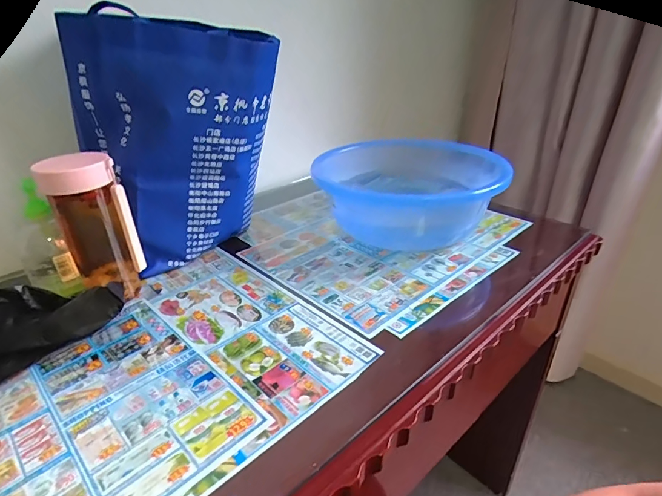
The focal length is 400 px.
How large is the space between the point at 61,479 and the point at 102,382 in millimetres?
109

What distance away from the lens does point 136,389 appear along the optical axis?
1.372 feet

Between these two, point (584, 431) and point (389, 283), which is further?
point (584, 431)

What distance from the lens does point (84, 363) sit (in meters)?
0.455

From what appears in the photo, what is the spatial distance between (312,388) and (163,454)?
0.150 meters

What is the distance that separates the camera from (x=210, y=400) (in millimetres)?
406

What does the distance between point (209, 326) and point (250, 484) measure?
0.721ft

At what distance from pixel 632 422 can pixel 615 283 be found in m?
0.413

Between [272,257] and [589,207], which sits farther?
[589,207]

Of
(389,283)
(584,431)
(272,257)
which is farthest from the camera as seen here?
(584,431)

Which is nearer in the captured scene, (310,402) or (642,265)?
(310,402)

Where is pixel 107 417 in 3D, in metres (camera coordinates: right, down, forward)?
(-0.219, 0.166, 0.388)

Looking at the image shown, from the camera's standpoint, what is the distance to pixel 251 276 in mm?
606

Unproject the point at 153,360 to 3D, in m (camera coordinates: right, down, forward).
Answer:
(-0.204, 0.130, 0.457)

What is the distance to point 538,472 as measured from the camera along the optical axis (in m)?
1.105

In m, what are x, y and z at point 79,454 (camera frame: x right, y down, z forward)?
(-0.226, 0.186, 0.355)

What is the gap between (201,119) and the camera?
1.736 ft

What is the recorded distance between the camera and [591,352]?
1.349 meters

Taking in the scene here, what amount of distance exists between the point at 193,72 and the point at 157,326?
1.053ft

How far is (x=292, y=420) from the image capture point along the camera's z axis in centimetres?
38.4

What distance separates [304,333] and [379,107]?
845mm

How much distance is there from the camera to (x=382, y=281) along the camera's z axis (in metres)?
0.585

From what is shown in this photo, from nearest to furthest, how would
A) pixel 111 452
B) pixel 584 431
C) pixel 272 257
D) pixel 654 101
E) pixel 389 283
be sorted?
pixel 111 452, pixel 389 283, pixel 272 257, pixel 654 101, pixel 584 431
